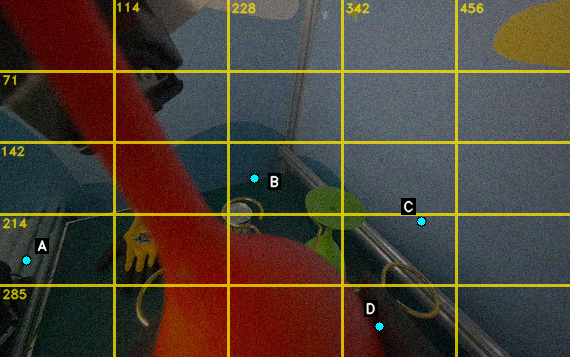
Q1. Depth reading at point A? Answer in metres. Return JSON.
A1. {"result_m": 0.49}

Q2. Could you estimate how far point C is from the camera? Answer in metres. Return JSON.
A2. {"result_m": 0.53}

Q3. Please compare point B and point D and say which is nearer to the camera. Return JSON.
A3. {"result": "point D"}

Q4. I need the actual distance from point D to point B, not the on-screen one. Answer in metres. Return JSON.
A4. {"result_m": 0.84}

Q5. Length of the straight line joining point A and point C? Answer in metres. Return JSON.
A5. {"result_m": 0.88}

